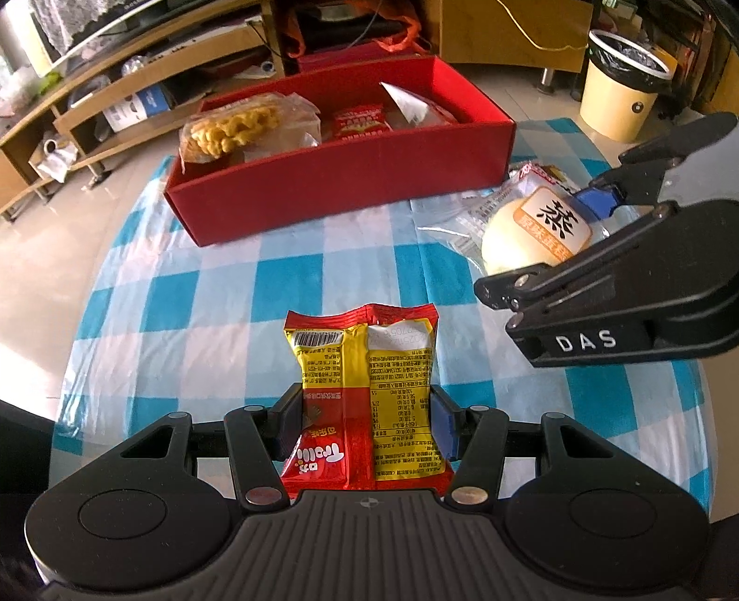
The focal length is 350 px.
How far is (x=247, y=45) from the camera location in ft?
1.96

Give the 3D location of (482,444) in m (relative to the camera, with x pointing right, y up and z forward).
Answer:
(0.029, -0.036, 0.080)

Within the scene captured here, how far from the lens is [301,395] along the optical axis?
0.13 metres

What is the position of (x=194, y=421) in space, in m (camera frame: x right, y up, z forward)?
(-0.121, -0.083, 0.210)

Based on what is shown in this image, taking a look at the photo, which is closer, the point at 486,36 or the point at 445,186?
the point at 445,186

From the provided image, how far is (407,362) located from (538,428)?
0.07 meters

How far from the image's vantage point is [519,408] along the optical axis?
0.663 ft

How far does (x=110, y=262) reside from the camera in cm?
29.7

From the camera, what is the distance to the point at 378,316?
0.534 ft

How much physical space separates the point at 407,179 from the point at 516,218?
0.463 ft

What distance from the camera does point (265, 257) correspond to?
272mm

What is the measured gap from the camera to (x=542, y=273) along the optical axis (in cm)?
11.8

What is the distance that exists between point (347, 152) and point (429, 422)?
0.629 feet

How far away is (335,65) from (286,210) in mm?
700

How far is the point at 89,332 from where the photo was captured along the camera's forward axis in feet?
0.84

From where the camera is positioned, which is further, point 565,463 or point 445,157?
point 445,157

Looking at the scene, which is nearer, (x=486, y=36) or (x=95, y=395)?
(x=95, y=395)
